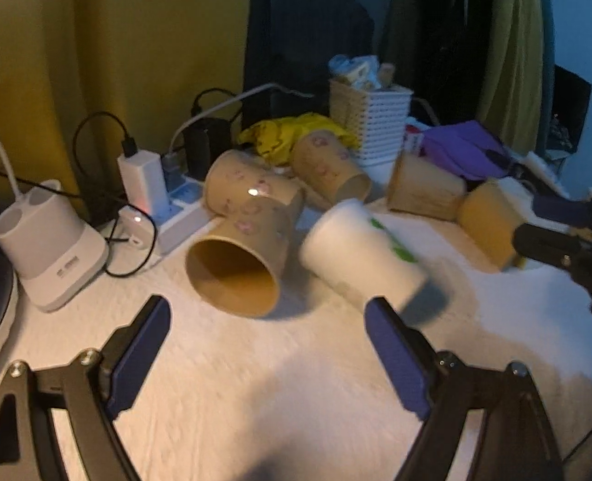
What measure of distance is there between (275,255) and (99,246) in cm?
17.8

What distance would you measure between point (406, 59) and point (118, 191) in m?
1.038

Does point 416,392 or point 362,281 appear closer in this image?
point 416,392

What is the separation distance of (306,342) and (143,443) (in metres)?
0.134

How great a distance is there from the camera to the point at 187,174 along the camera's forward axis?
0.979 ft

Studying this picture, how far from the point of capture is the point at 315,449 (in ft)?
0.449

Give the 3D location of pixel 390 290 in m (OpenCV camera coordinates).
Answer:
(0.063, 0.033, 0.179)

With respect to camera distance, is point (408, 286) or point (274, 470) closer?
point (274, 470)

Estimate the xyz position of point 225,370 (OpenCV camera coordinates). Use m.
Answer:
(-0.045, 0.089, 0.173)

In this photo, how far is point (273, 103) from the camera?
1.234ft

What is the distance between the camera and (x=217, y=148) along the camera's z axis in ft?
0.907

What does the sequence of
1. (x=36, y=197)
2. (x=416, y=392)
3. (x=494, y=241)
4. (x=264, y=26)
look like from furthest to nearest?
(x=264, y=26) > (x=494, y=241) > (x=36, y=197) > (x=416, y=392)

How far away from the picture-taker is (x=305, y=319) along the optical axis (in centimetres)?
21.1

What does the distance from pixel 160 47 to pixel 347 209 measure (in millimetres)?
235

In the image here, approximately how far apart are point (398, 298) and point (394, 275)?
0.053 feet

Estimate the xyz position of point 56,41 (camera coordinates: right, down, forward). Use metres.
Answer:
(-0.199, -0.170, 0.127)

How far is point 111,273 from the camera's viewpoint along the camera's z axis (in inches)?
8.60

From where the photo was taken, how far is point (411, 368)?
0.254 feet

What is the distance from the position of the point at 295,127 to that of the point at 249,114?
8.4 cm

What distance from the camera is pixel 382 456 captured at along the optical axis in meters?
0.132

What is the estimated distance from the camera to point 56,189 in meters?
0.191

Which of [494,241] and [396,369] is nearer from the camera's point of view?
[396,369]

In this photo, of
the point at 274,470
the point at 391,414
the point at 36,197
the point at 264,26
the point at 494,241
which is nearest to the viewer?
the point at 274,470
